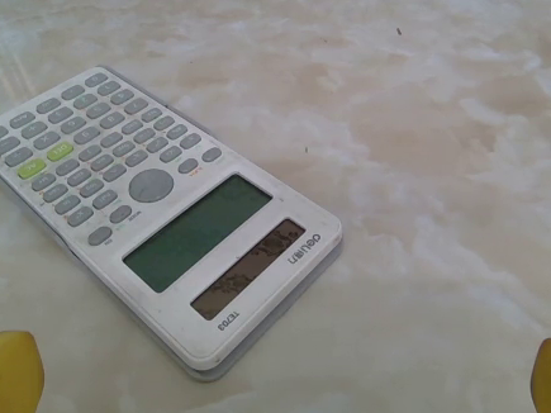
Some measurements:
With the gripper fingers opening to 5cm, is the white rectangular calculator at <155, 210> narrow enough to fit between them?
(A) Yes
(B) No
B
Would a person carrying the pale marbled worktop at <494, 126> over to the white rectangular calculator at <155, 210> have to move it toward the right or the left side of the photo?
(A) right
(B) left
B
In the image, to move the white rectangular calculator at <155, 210> to the pale marbled worktop at <494, 126>, is the direction down or up?
(A) down
(B) up
B
